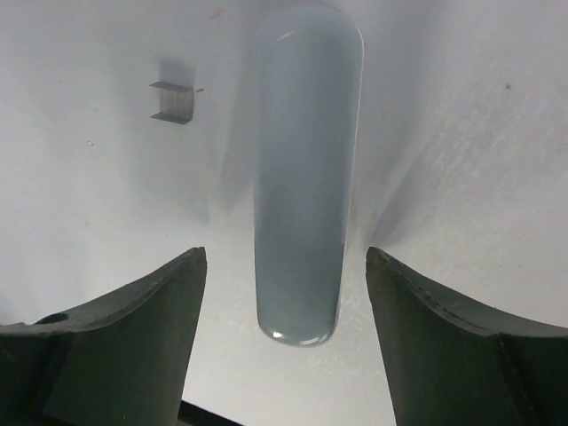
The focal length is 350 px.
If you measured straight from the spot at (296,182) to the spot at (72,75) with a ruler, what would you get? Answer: My estimate is 106 mm.
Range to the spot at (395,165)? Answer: 134 mm.
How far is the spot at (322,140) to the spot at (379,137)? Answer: It's about 26 mm.
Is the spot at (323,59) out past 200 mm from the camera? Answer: No
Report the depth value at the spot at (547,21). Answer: The depth is 104 mm.
